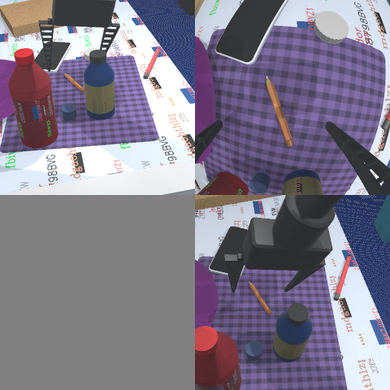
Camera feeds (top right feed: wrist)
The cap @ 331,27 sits 109 millimeters from the camera.
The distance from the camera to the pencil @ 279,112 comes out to 121 millimeters.
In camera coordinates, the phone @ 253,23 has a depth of 115 millimeters.
